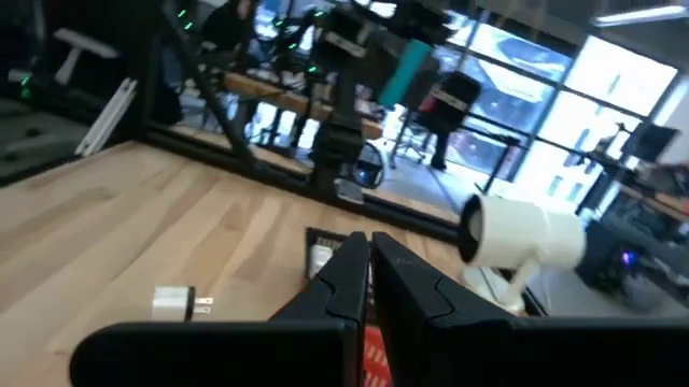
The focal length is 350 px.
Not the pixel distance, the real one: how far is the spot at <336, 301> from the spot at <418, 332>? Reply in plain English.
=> distance from the spot at <336, 301> to the spot at <418, 332> is roughly 1.6 cm
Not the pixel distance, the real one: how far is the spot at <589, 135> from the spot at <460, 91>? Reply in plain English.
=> distance from the spot at <589, 135> to the spot at <460, 91> is roughly 475.7 cm
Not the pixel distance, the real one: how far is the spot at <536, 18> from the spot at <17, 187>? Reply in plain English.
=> distance from the spot at <536, 18> to the spot at <17, 187> is roughly 465.4 cm
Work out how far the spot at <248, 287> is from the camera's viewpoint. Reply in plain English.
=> The z-distance from the camera to the spot at <248, 287> is 39.5 cm.
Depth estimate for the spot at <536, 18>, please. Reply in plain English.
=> The range from the camera to the spot at <536, 18> is 383.5 cm.
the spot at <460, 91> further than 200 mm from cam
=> Yes
